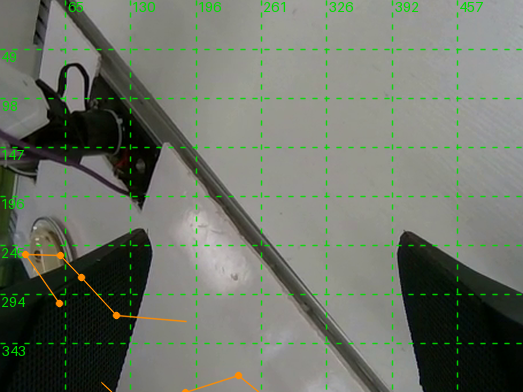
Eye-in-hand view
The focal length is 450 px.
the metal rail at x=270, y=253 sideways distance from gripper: left: 1.9 cm
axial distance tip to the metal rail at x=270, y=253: 16.8 cm
